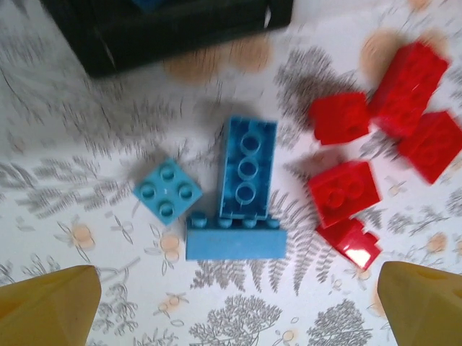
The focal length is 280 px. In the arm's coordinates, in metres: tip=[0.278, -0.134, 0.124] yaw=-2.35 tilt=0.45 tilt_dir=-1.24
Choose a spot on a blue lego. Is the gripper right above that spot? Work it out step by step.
Blue lego: at (214, 239)
Spot straight below the gripper: (209, 222)
Gap right in the picture ≈ 0.002 m
Gap up in the picture ≈ -0.009 m
Picture right, in the arm's axes = (cos(yaw), sin(yaw)) = (cos(-2.35), sin(-2.35)) = (-0.703, -0.711)
Picture up, in the arm's axes = (-sin(yaw), cos(yaw)) = (0.711, -0.703)
Move = gap right * picture right + gap up * picture up = 0.002 * (-0.703, -0.711) + (-0.009) * (0.711, -0.703) = (-0.008, 0.005) m
New position = tip + move = (0.278, -0.134) + (-0.008, 0.005) = (0.270, -0.129) m
Length of the move = sqrt((-0.008)^2 + 0.005^2) = 0.009 m
Lined up (within 0.02 m)? 0.009 < 0.02, so yes
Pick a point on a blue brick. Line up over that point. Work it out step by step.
Blue brick: at (167, 191)
Spot straight below the gripper: (209, 222)
Gap right in the picture ≈ -0.025 m
Gap up in the picture ≈ 0.019 m
Picture right, in the arm's axes = (cos(yaw), sin(yaw)) = (cos(-2.35), sin(-2.35)) = (-0.703, -0.711)
Picture up, in the arm's axes = (-sin(yaw), cos(yaw)) = (0.711, -0.703)
Move = gap right * picture right + gap up * picture up = -0.025 * (-0.703, -0.711) + 0.019 * (0.711, -0.703) = (0.031, 0.004) m
New position = tip + move = (0.278, -0.134) + (0.031, 0.004) = (0.309, -0.130) m
Length of the move = sqrt(0.031^2 + 0.004^2) = 0.031 m
Already lined up (within 0.02 m)? 0.031 >= 0.02, so no
